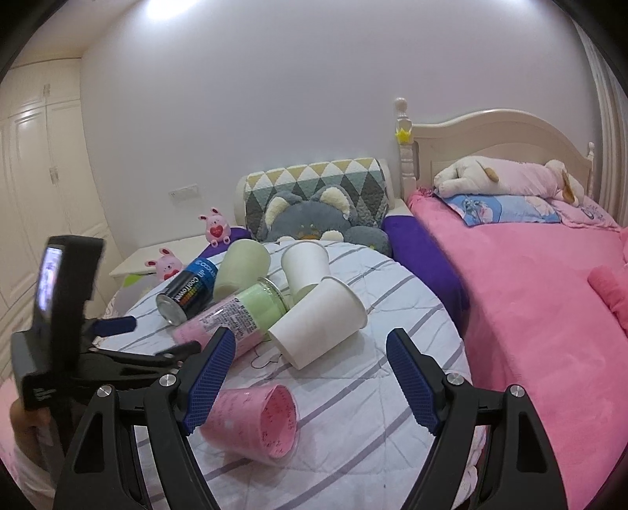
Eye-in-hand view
How much distance separates the camera from the striped bed quilt at (x=393, y=314)? Use inches. Number only.
11.1
Can you estimate how far the striped bed quilt at (x=393, y=314) is from the translucent pink plastic cup at (x=255, y=422)? Use inches. Number only.
8.2
What's the as-the-crow-flies distance from the surface at (x=263, y=267) to the surface at (x=412, y=179)? Use inches. Number only.
39.8
What distance is the translucent pink plastic cup at (x=255, y=422) from the camera at? Use inches. Number only.
5.1
